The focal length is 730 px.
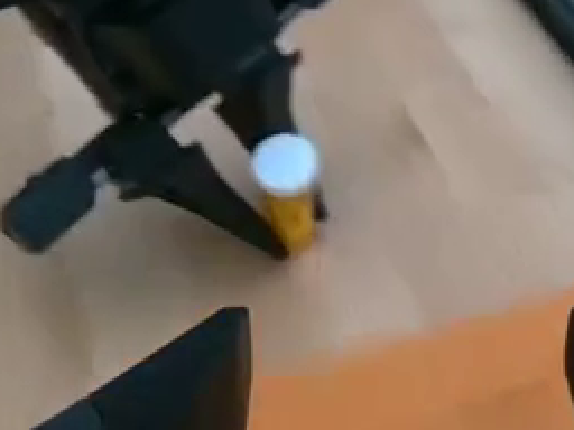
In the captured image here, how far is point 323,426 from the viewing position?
0.953ft

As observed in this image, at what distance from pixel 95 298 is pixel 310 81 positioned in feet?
0.561

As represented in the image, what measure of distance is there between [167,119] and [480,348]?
0.539 ft

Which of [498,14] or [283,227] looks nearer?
[283,227]

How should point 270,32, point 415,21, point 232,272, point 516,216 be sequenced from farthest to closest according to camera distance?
point 415,21
point 516,216
point 232,272
point 270,32

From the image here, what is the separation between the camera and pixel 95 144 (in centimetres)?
28.7

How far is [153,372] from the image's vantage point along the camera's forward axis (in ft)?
0.270

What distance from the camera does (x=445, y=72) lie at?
417 mm

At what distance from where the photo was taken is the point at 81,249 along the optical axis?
337mm

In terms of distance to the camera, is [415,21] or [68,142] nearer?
[68,142]

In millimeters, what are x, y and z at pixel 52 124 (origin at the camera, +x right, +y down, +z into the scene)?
(-120, -47, 383)

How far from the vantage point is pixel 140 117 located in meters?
0.287

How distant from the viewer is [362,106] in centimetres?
39.8

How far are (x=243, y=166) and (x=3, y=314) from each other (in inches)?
5.11

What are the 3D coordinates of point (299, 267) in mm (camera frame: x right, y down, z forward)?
(6, 24, 335)

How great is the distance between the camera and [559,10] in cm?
43.1

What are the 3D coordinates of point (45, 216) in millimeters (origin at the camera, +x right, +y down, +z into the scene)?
(-86, 0, 266)

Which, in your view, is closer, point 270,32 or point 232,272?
point 270,32

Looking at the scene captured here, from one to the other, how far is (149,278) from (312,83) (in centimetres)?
14.9

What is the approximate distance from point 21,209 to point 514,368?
0.682 feet

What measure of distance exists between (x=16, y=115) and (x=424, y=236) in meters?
0.218

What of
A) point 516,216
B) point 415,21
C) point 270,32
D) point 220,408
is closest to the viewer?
point 220,408

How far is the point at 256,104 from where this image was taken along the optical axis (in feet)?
1.033
